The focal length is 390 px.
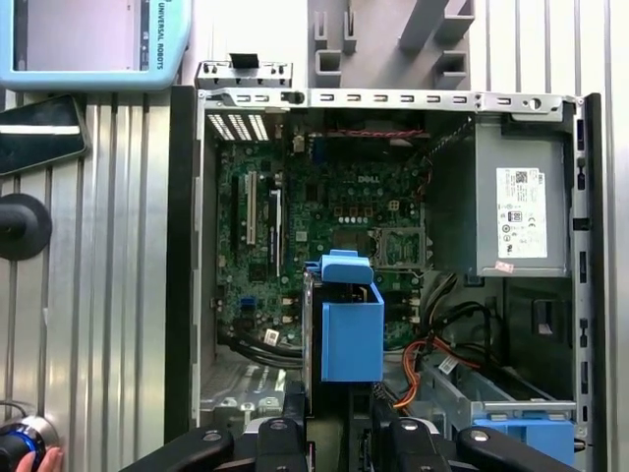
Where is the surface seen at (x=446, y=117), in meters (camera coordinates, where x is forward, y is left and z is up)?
(0.337, -0.115, 0.107)

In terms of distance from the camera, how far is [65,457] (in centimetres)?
47.3

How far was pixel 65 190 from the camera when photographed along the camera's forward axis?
48.4cm

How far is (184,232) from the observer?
1.026 ft

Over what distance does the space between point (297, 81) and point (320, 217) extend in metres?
0.18

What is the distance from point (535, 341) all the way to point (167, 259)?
37.1cm

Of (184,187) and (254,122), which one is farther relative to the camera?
(254,122)

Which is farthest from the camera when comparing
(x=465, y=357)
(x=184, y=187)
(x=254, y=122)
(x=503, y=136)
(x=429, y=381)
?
(x=465, y=357)

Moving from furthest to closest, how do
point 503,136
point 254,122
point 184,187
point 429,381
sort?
point 429,381
point 254,122
point 503,136
point 184,187

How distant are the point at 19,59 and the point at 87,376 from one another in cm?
39.3

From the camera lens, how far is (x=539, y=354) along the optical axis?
0.39 metres

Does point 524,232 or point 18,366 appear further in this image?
point 18,366

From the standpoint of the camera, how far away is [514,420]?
319mm

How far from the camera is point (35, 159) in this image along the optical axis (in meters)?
0.47

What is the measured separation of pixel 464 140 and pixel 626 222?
0.992 ft

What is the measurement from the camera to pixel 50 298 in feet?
1.57

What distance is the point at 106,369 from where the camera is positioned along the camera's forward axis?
0.48m

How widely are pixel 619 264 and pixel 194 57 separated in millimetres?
603

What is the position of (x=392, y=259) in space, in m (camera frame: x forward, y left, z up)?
(0.469, -0.094, -0.023)

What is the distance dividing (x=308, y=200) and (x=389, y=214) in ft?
0.33

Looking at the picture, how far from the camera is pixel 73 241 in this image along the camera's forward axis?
482mm

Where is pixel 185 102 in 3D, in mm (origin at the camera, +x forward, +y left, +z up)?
(317, 106, 113)

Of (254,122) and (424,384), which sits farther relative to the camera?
(424,384)
